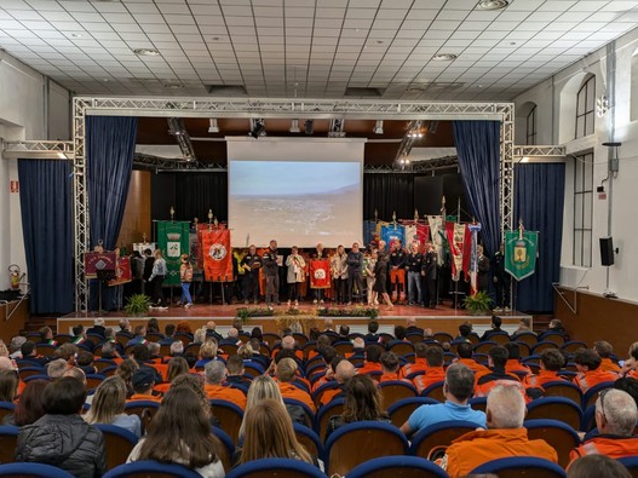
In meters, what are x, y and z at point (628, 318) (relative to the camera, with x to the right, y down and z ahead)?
(5.66, 1.46, 11.26)

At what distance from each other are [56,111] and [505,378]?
14.6 m

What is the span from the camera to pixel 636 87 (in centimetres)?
1183

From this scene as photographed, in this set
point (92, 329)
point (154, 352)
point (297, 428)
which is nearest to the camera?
point (297, 428)

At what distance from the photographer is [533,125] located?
55.9 feet

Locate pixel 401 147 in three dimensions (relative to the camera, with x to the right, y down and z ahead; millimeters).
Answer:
(2447, -2733, 18465)

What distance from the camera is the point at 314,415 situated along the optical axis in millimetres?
4389

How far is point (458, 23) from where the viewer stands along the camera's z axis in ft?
36.7

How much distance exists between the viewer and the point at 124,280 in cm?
1424

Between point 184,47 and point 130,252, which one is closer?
point 184,47

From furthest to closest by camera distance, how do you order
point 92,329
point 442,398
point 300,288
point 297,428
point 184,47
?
point 300,288 > point 184,47 > point 92,329 > point 442,398 > point 297,428

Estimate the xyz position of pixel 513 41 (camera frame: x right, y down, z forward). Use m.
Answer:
(3.86, -3.91, 12.25)

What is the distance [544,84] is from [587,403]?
12384mm

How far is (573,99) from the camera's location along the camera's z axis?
1470cm

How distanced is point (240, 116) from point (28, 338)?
6.32 m

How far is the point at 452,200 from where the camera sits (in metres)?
18.7

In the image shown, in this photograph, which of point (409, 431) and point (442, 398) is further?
point (442, 398)

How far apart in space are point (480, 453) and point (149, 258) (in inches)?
509

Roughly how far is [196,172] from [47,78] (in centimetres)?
605

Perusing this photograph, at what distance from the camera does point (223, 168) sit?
2075 cm

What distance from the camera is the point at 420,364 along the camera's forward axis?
6244 millimetres

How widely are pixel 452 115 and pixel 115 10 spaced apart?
7.37m

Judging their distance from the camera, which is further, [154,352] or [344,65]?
[344,65]
